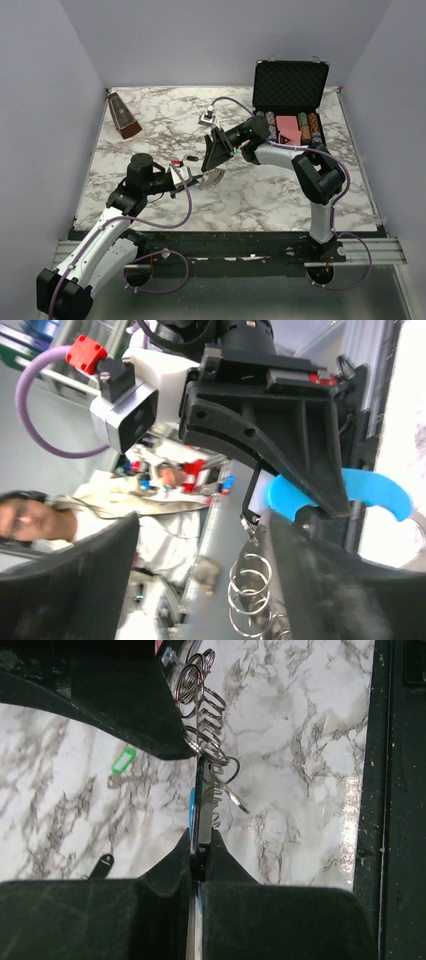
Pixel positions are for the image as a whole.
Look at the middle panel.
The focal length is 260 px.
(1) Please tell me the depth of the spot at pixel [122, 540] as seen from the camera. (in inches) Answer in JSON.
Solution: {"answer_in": 4.6}
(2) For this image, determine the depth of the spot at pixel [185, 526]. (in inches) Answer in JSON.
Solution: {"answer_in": 43.6}
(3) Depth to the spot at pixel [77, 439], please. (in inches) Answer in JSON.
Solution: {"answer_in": 94.1}
